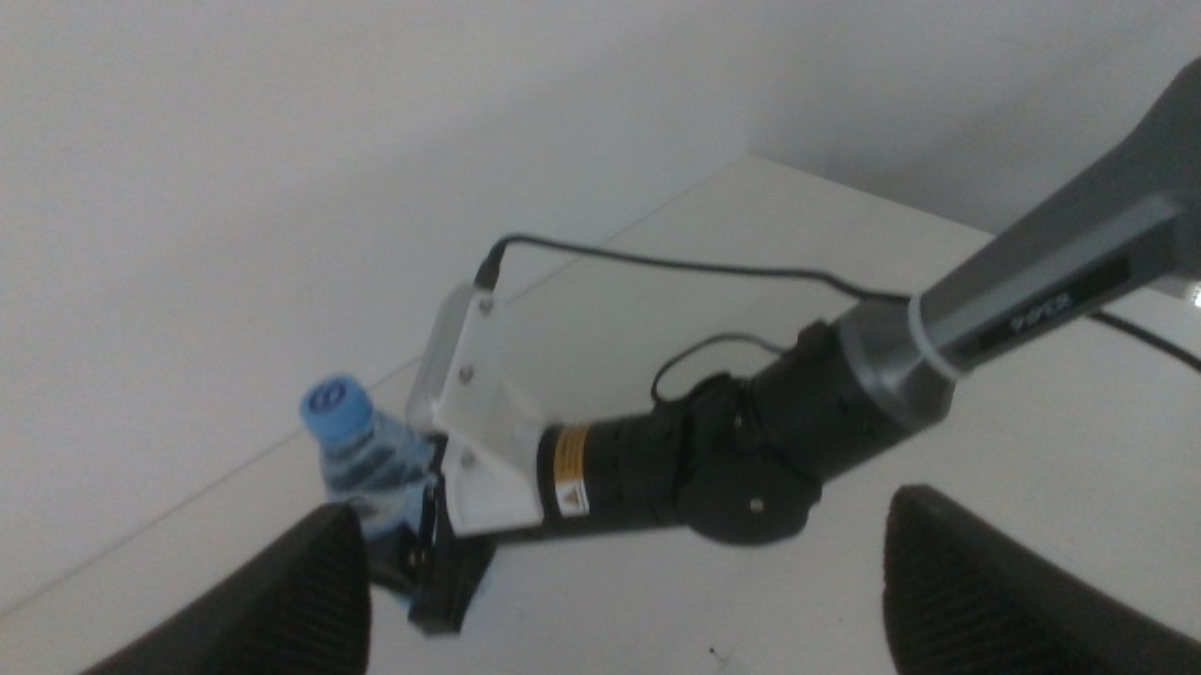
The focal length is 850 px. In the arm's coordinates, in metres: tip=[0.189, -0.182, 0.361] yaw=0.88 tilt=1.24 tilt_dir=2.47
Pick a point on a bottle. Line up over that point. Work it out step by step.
Bottle: pixel (366, 460)
Going straight down, the gripper lands: below the image
Offset right in the image ≈ -0.137 m
Offset up in the image ≈ 0.214 m
Image right, in the arm's axes = (cos(yaw), sin(yaw)) = (cos(0.88), sin(0.88)) = (0.637, 0.771)
Image up, in the arm's axes = (-sin(yaw), cos(yaw)) = (-0.771, 0.637)
Move = offset right × image right + offset up × image up = -0.137 × (0.637, 0.771) + 0.214 × (-0.771, 0.637) = (-0.252, 0.031) m
New position = tip + move = (0.189, -0.182) + (-0.252, 0.031) = (-0.063, -0.151) m
Distance to move = √((-0.252)² + 0.031²) = 0.254 m
Lined up to begin with (within 0.02 m)? 0.254 ≥ 0.02, so no
